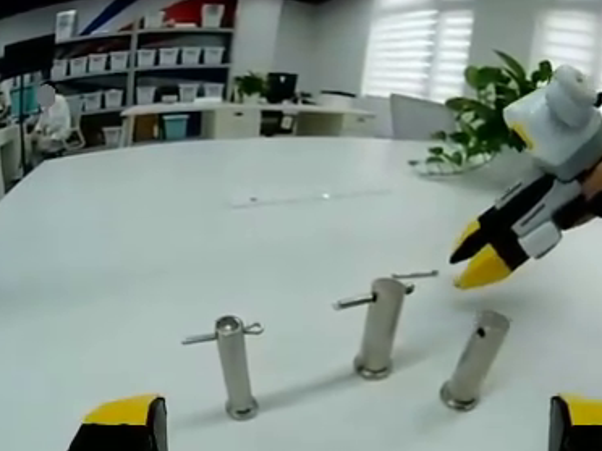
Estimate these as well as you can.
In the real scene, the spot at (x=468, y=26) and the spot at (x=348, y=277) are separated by 334.6 cm, point to point.
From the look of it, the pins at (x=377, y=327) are 18.9 cm from the camera.
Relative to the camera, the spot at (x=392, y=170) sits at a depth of 78.3 cm.
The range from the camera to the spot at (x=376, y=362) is 19.9 cm.
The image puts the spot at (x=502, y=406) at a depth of 17.0 cm.
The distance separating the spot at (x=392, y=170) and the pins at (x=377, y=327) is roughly 64.7 cm.
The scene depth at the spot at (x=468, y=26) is 258.0 cm.
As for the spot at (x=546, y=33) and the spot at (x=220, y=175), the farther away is the spot at (x=546, y=33).
